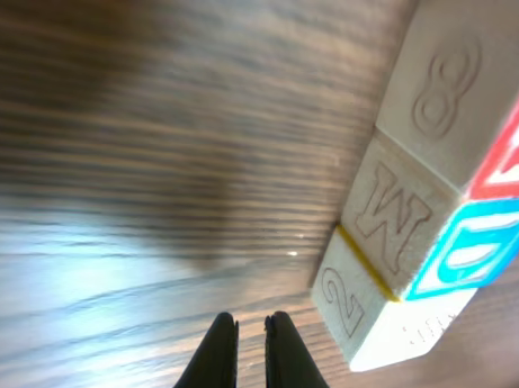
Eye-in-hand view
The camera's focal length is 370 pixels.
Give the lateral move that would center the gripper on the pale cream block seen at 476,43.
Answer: Should be 4.0 centimeters right.
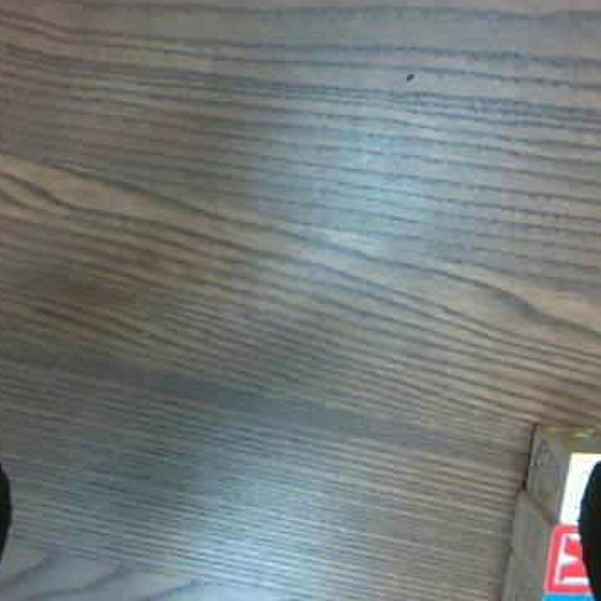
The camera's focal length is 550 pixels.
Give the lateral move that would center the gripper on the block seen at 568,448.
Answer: Should be 11.3 centimeters right.
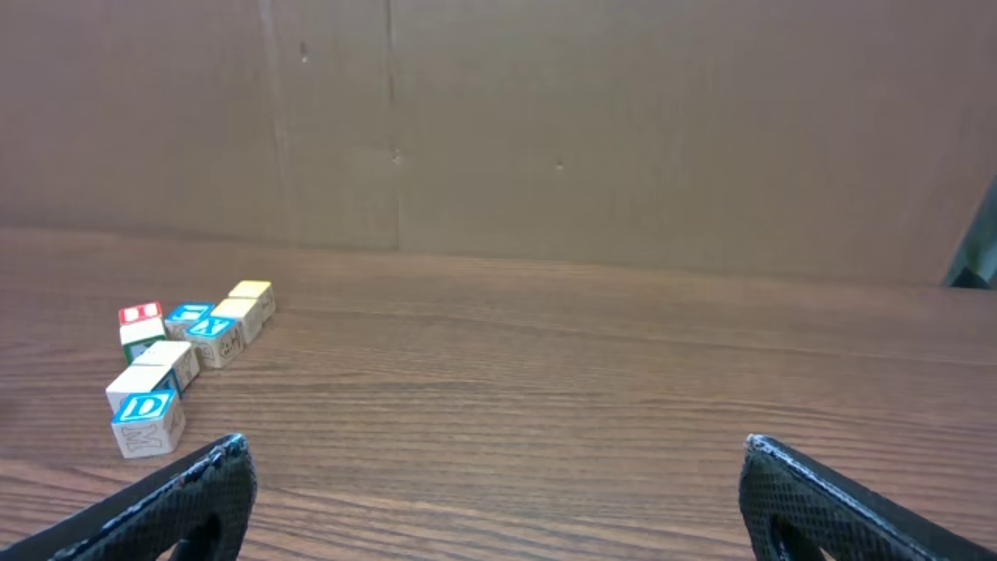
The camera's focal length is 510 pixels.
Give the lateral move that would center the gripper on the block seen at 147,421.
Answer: Should be 22.1 centimeters left.
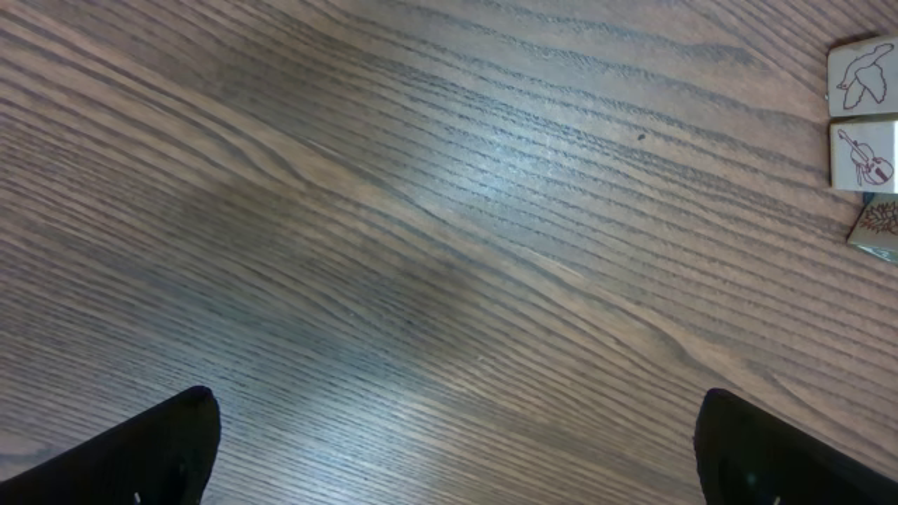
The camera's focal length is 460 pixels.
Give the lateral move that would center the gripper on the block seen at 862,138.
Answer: Should be 17.7 centimeters right.
